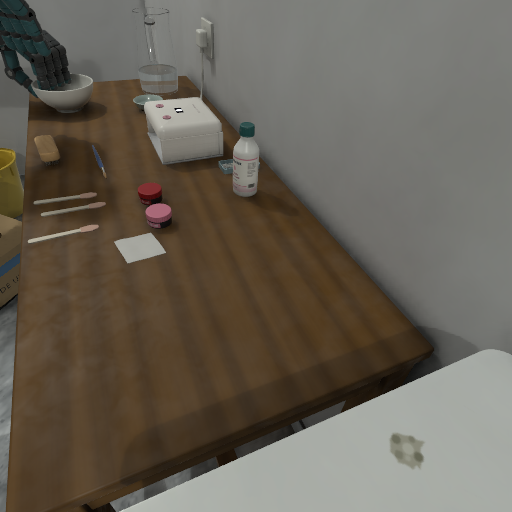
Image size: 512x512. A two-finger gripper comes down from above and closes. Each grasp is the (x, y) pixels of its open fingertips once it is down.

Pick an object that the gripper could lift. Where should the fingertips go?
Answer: [[140, 222], [178, 217]]

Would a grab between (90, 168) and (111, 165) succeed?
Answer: Yes

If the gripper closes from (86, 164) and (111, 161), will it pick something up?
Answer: Yes

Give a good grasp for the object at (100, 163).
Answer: [[91, 163], [107, 161]]

